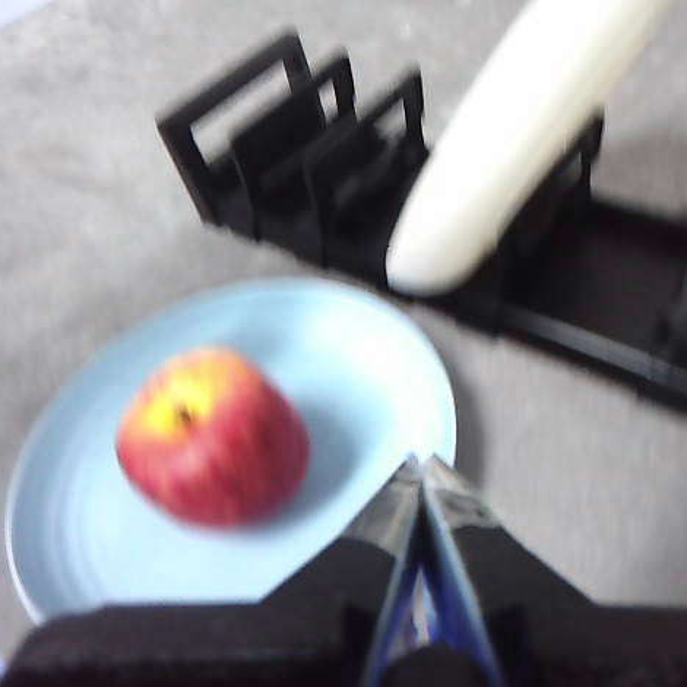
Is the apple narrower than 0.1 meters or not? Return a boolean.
True

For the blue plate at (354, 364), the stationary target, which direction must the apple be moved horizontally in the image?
Right.

